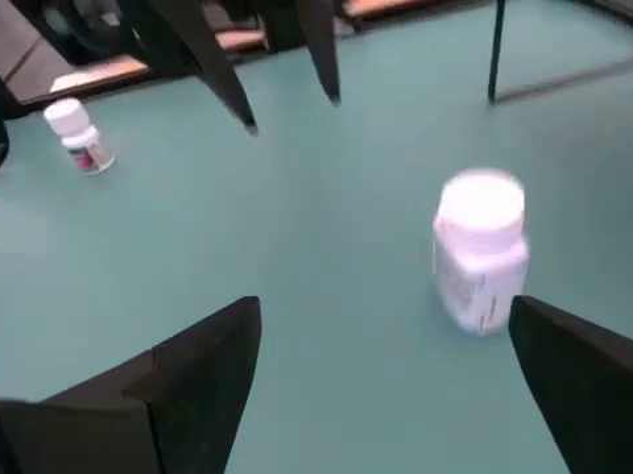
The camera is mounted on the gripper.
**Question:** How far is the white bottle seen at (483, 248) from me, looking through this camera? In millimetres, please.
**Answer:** Depth: 193 millimetres.

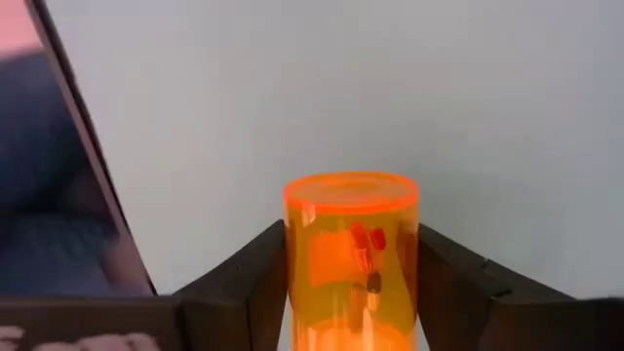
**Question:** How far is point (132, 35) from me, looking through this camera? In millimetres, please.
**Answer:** Depth: 159 millimetres.

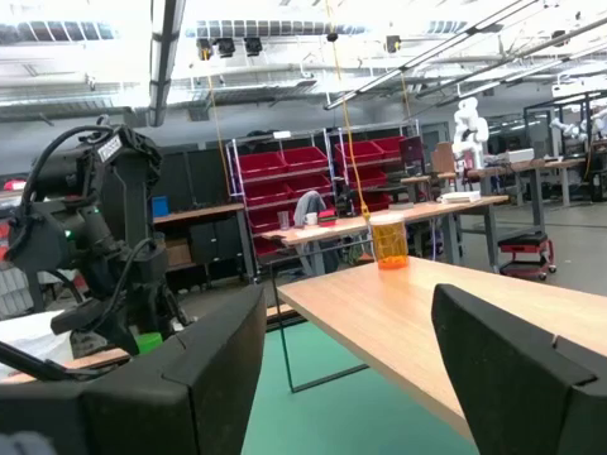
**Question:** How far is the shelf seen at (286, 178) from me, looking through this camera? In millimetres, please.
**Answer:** Depth: 4465 millimetres.

